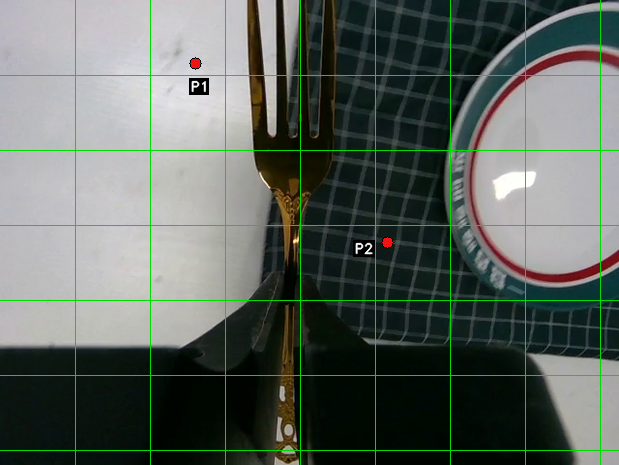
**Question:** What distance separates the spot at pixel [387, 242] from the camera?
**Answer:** 0.261 m.

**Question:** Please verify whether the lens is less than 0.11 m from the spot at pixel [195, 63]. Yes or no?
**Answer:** No.

